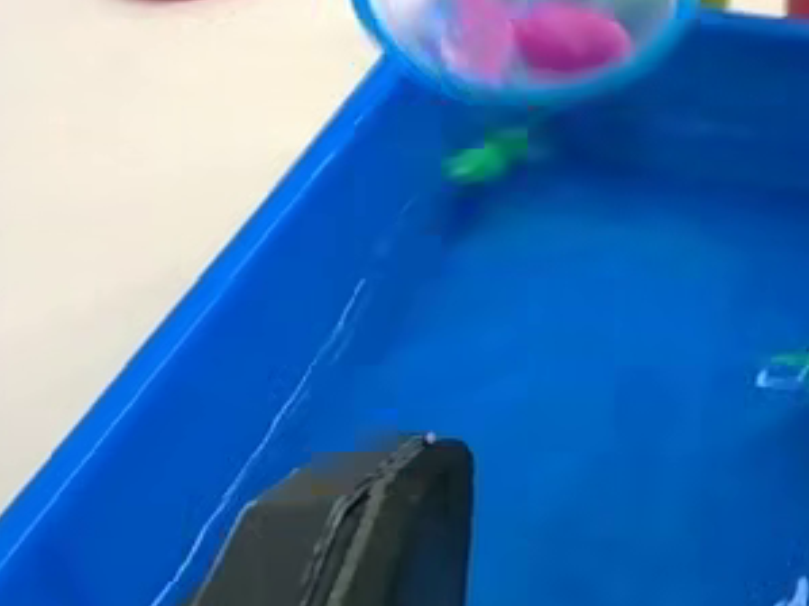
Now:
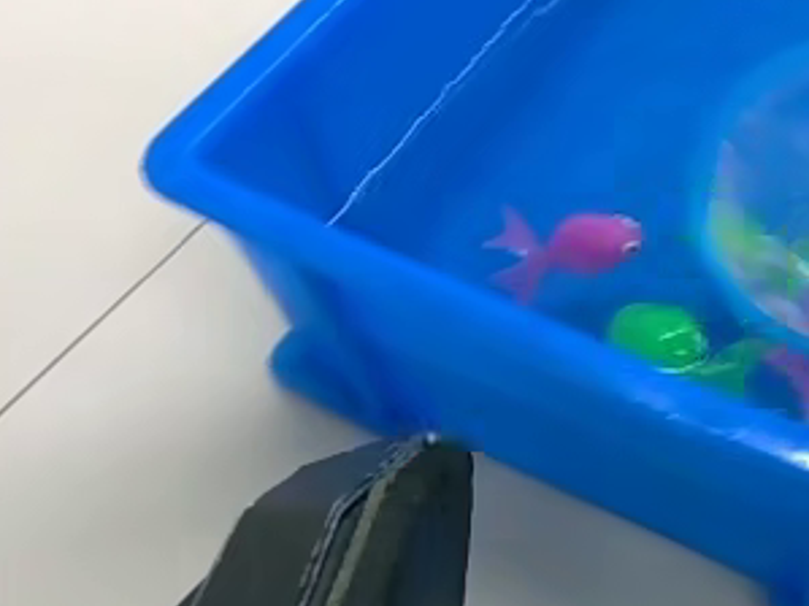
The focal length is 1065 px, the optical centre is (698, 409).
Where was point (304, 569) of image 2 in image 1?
on the gripper
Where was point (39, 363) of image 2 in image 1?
out of view
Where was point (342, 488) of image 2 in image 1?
on the gripper
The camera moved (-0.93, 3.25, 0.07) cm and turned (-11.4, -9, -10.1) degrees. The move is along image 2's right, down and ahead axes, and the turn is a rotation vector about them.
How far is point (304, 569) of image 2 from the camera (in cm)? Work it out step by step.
Match in image 1: it moves with the camera, so can't triangulate
Estimated depth ≈ 6.6 cm
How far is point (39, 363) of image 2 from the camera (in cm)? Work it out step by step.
Match in image 1: out of view, so can't triangulate
Estimated depth ≈ 28.7 cm
